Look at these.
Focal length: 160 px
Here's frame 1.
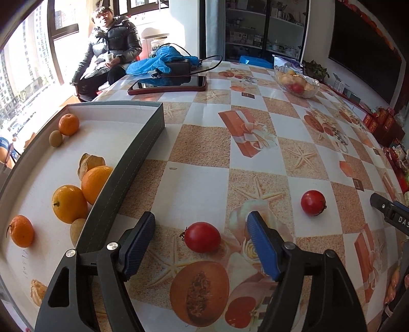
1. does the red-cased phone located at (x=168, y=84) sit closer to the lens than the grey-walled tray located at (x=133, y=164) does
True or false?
false
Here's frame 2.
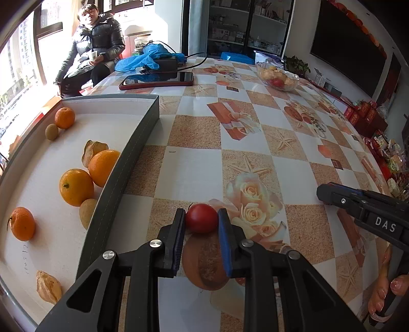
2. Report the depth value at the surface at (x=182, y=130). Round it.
It's 0.19m away.
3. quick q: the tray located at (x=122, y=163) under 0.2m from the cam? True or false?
true
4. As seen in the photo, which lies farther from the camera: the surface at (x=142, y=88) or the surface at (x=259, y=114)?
The more distant is the surface at (x=142, y=88).
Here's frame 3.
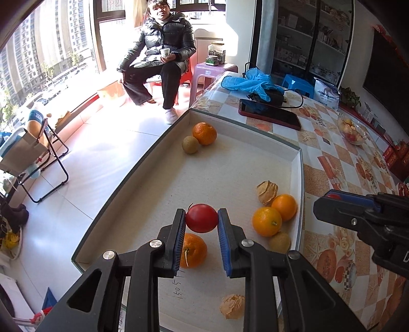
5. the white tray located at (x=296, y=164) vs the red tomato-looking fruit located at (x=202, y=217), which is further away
The more distant is the white tray.
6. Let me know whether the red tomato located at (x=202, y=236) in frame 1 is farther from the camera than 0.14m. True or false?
false
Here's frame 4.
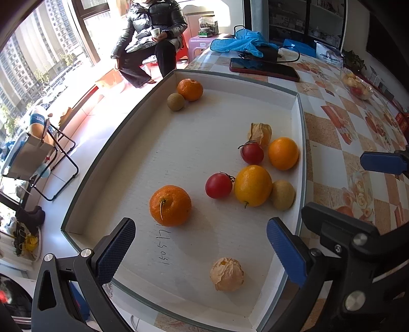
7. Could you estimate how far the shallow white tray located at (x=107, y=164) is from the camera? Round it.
Roughly 0.16m.
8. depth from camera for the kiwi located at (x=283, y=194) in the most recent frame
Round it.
0.12m, roughly.
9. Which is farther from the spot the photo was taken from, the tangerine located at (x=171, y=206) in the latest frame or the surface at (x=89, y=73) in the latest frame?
It's the surface at (x=89, y=73) in the latest frame.
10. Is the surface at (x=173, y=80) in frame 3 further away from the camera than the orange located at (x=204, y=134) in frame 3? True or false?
true
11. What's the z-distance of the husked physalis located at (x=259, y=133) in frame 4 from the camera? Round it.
Maybe 0.15m.
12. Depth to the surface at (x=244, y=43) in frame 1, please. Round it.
1.22m, roughly.
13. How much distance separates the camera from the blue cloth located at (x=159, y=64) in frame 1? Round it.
0.29m.
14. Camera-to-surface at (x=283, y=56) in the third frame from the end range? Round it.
Around 1.27m.
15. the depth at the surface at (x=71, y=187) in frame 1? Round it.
It's 0.10m away.
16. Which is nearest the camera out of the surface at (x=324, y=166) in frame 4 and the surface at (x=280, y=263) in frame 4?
The surface at (x=280, y=263) in frame 4 is the nearer one.
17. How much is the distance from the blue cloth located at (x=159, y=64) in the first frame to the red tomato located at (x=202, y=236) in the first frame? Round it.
Estimated: 0.37m.
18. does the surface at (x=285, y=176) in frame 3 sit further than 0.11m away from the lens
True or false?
true
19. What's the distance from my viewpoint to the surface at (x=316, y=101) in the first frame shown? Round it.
Close to 0.29m.
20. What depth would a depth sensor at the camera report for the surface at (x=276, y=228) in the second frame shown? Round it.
0.12m from the camera.
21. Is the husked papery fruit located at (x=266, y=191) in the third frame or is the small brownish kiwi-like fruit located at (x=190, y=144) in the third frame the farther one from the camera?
I think the small brownish kiwi-like fruit.
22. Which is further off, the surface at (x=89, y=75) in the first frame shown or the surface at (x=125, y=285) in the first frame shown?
The surface at (x=89, y=75) in the first frame shown is further away.
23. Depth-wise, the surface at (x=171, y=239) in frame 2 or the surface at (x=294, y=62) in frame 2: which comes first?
Looks like the surface at (x=171, y=239) in frame 2.
